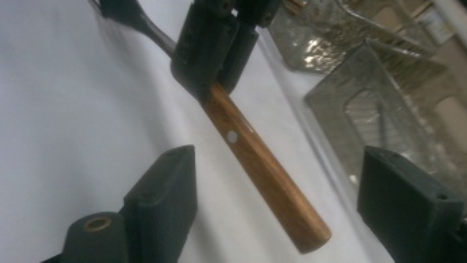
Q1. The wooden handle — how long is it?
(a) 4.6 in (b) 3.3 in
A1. (b) 3.3 in

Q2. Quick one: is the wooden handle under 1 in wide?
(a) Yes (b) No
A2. (a) Yes

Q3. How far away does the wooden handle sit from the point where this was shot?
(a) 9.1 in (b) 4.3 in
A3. (b) 4.3 in

